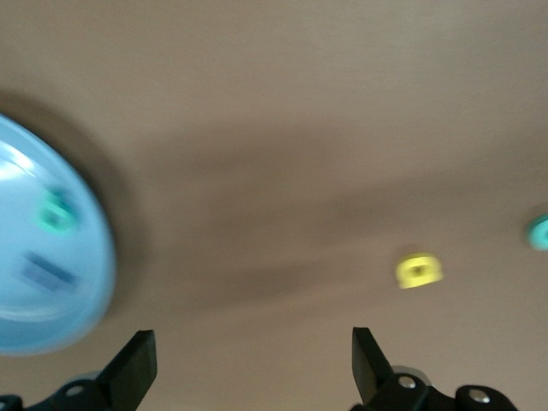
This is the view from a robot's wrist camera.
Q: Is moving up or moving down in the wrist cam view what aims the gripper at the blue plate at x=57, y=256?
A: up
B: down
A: A
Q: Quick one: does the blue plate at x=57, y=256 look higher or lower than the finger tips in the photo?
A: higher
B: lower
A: A
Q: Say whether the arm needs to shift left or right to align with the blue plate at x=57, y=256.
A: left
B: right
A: A
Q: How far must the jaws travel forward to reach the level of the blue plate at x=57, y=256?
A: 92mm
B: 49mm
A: A
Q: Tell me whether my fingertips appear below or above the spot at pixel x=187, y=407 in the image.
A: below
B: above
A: B
